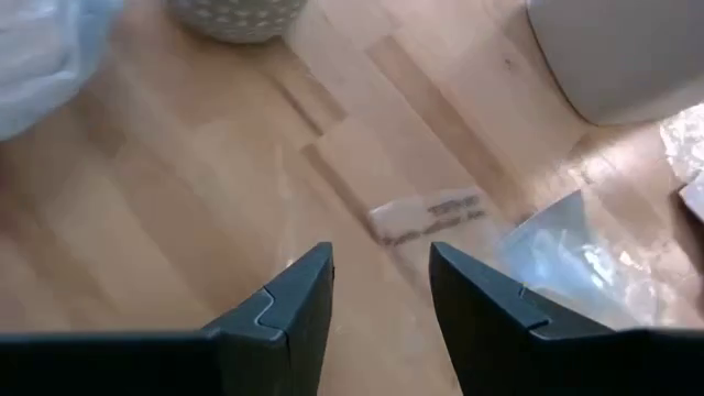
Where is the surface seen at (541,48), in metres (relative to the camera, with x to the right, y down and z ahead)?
(0.170, -0.135, 0.316)

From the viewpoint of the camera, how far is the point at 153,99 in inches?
7.53

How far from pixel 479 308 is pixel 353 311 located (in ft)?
0.417

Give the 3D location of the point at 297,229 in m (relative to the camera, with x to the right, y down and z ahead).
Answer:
(-0.030, 0.016, 0.196)

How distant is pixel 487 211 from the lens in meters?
0.242

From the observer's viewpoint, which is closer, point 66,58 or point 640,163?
point 66,58

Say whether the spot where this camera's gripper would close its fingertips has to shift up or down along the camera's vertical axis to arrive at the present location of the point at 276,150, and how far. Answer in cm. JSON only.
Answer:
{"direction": "up", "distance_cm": 4.7}

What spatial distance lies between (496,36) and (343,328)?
268mm

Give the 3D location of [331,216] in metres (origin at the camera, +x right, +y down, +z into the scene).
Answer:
(-0.011, 0.009, 0.205)

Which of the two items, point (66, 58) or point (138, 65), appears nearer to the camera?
point (66, 58)

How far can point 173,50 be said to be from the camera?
203 mm

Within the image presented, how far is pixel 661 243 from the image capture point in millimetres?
293

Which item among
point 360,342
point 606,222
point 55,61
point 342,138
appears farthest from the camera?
point 606,222

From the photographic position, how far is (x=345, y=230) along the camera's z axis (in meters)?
0.205

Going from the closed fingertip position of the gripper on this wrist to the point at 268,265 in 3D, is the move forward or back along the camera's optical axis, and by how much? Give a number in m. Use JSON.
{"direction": "forward", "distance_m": 0.077}

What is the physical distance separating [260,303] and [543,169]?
0.875ft

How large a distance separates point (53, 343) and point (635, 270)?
347mm

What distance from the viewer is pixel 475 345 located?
0.077 meters

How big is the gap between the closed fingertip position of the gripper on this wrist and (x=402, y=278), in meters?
0.104

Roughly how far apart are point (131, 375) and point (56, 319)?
0.160 meters

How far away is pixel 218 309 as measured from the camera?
0.172 m

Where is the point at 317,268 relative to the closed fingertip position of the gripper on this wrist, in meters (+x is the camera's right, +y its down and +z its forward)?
(-0.018, -0.002, -0.026)

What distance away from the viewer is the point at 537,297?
0.071 metres

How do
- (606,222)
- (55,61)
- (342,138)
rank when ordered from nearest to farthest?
(55,61)
(342,138)
(606,222)

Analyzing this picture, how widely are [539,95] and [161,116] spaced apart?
28.4 centimetres

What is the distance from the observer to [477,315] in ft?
0.246
